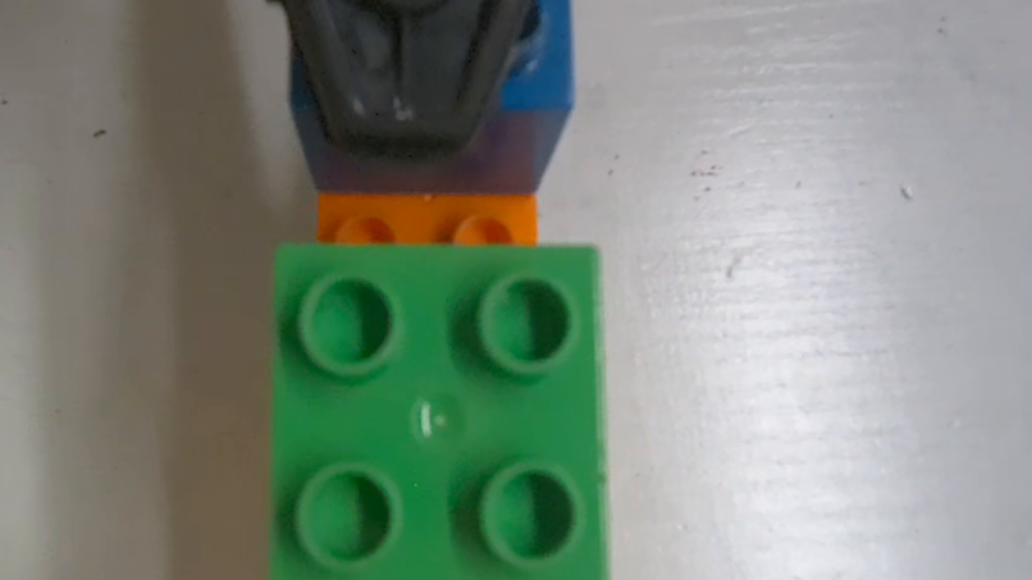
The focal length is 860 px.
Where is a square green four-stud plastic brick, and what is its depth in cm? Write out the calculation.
Position in the image: (442, 471)
Edges: (273, 426), (601, 426)
Apparent span = 601 - 273 = 328 px
Physical span ≈ 3.2 cm
Distance = focal length * physical span / apparent span = 860 * 3.2 / 328 = 8.4 cm
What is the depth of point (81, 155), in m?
0.179
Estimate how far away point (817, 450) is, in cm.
17.7
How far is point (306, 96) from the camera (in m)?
0.099
